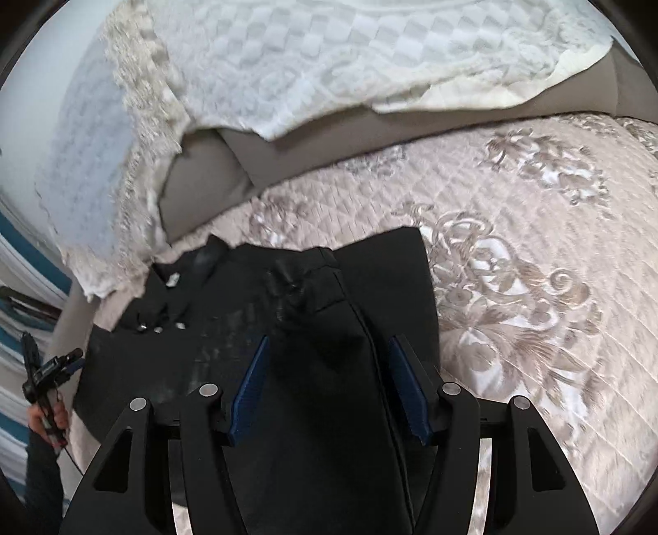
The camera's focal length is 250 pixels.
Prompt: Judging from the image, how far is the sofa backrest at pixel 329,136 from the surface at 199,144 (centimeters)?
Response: 22.2

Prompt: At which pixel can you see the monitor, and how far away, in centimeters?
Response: no monitor in view

